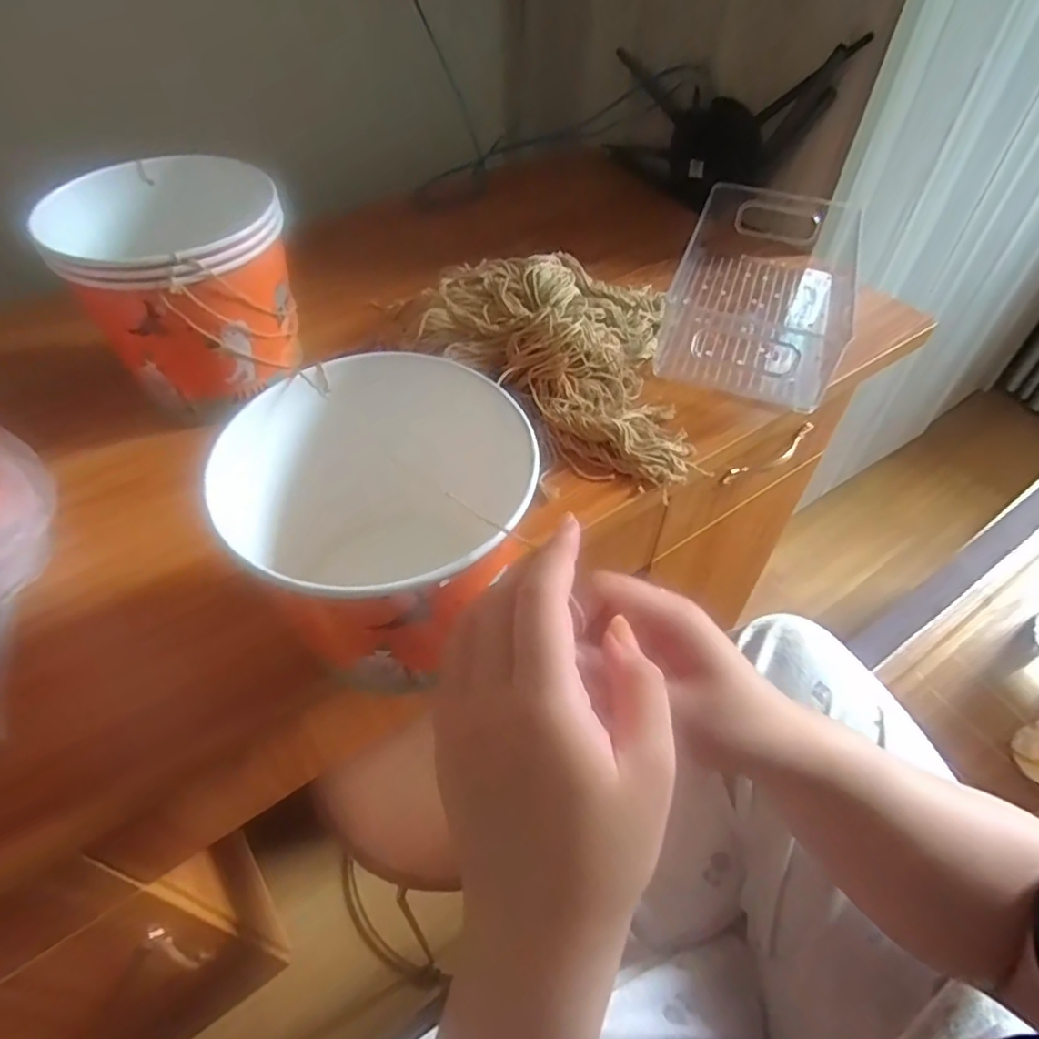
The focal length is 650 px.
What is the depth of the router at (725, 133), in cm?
74.9
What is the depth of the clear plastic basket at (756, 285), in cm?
64.6
